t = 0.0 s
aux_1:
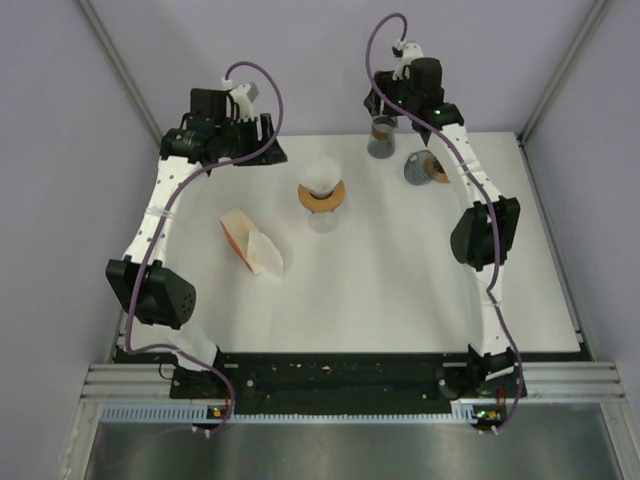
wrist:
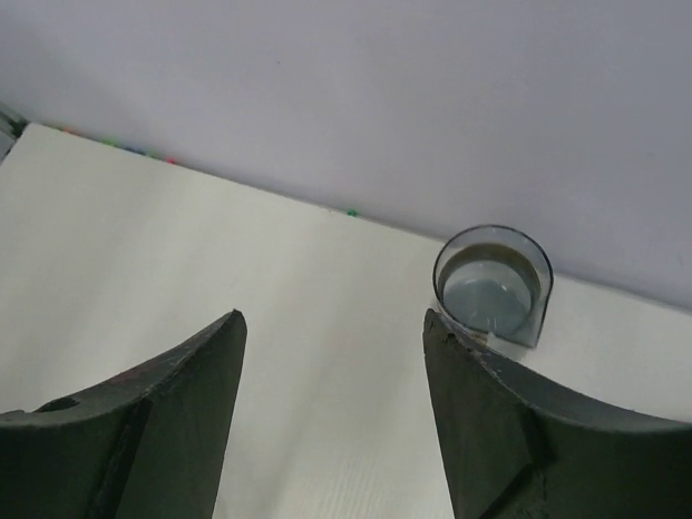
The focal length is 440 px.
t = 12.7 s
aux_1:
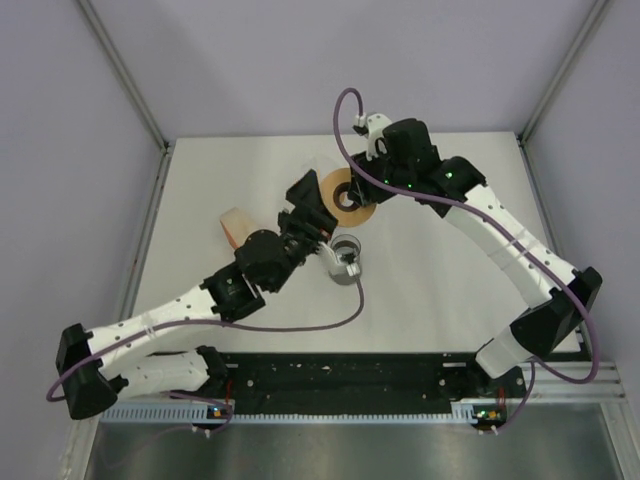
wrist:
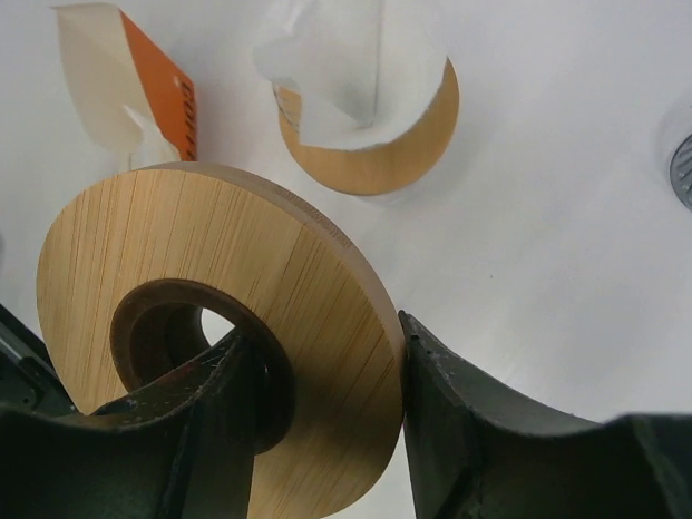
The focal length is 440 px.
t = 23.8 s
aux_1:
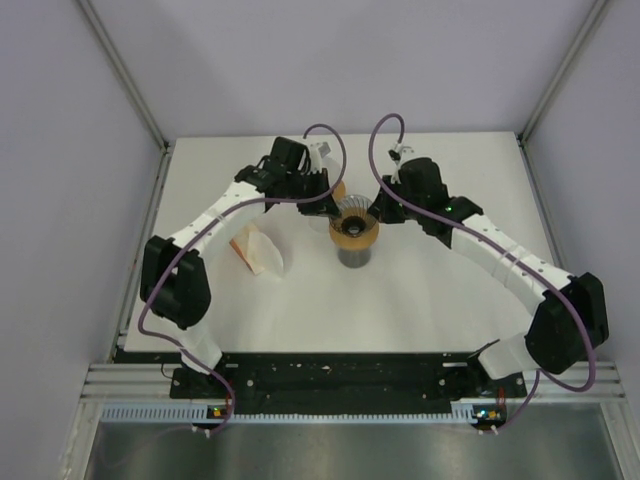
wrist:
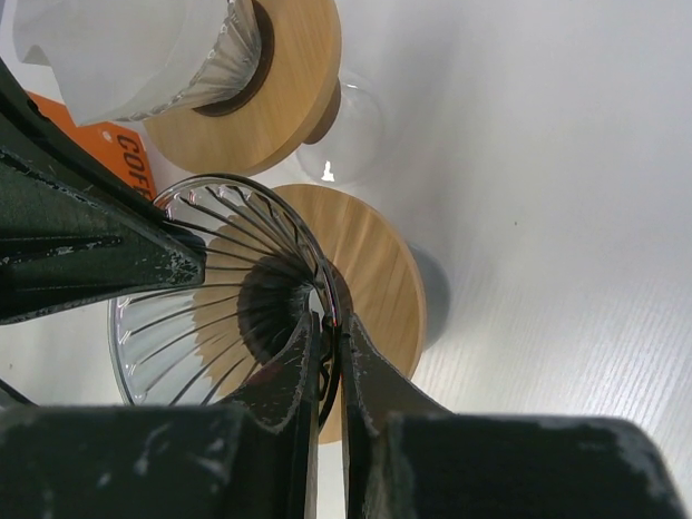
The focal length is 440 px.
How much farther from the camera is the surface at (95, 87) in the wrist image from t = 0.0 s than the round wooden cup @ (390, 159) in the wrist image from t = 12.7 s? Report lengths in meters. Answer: 0.155 m
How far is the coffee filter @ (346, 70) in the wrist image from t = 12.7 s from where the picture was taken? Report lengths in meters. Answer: About 0.265 m
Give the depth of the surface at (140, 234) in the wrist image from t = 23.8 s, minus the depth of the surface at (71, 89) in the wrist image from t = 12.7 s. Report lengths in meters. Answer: -0.193 m
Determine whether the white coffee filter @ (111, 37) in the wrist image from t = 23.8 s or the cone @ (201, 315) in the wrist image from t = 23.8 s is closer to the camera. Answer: The white coffee filter
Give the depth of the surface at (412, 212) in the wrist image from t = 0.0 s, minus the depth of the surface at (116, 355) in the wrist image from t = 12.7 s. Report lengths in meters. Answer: 0.274 m
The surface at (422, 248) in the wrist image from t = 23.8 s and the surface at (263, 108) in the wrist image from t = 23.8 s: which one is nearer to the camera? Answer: The surface at (263, 108) in the wrist image from t = 23.8 s
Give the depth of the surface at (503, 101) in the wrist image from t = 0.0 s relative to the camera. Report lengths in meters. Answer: About 0.234 m
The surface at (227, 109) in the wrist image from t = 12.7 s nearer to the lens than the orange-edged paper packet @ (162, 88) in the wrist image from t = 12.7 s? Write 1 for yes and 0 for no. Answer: 0
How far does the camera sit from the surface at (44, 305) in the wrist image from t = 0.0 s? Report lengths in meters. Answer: About 0.495 m
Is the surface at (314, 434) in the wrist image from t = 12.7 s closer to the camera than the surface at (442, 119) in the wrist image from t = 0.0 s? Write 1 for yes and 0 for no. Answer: 1
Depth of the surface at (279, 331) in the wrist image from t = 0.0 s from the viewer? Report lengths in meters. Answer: About 0.422 m
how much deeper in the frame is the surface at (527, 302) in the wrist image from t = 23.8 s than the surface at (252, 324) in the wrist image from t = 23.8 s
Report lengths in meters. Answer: About 0.094 m
